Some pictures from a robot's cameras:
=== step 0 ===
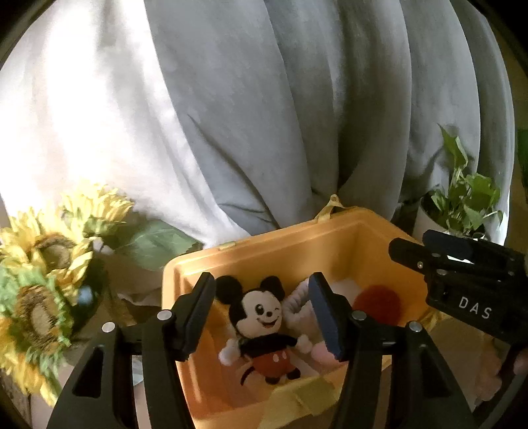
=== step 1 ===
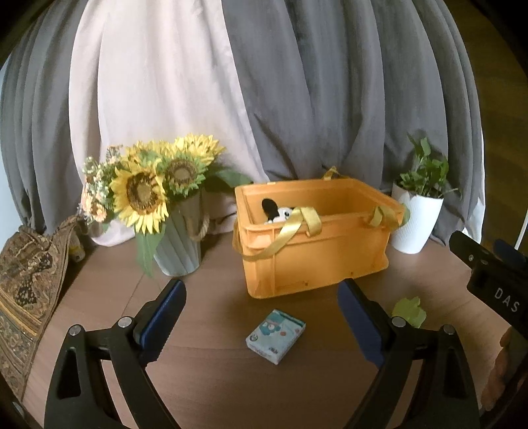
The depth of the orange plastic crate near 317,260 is 0.315 meters.
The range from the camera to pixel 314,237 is 0.281 meters.
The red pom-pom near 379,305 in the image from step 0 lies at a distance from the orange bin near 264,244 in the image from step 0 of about 0.174 meters.
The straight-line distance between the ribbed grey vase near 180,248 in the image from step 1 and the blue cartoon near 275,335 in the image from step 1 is 0.225 meters.
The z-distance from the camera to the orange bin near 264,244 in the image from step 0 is 0.240 meters.
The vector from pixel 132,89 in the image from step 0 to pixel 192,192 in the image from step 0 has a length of 0.163 meters.
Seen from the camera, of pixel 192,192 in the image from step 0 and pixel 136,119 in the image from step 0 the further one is pixel 192,192 in the image from step 0.
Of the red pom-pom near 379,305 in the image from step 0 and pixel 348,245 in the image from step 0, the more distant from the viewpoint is pixel 348,245 in the image from step 0.
